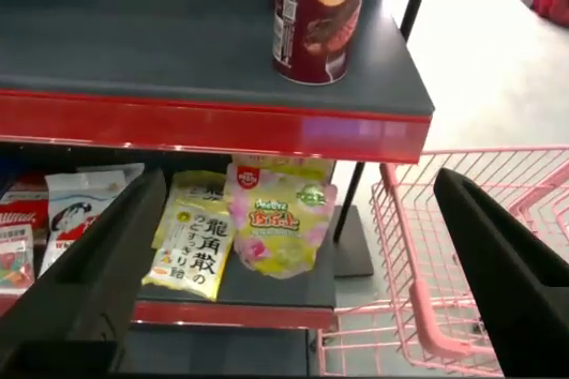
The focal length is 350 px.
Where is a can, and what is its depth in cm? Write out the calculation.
Position in the image: (316, 23)
Endpoints: (273, 42), (349, 42)
Size in pixels = 349 - 273 = 76 px
True size ≈ 6.1 cm
Distance from the camera = focal length · true size / size in pixels = 350 · 6.1 / 76 = 28.1 cm
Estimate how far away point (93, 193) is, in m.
0.66
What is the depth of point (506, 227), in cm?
9.4
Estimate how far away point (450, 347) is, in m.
0.37
